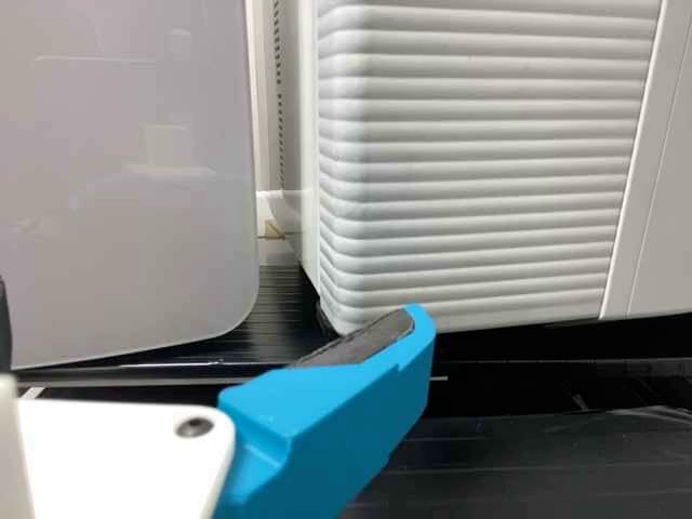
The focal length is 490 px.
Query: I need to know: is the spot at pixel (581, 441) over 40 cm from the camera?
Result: No.
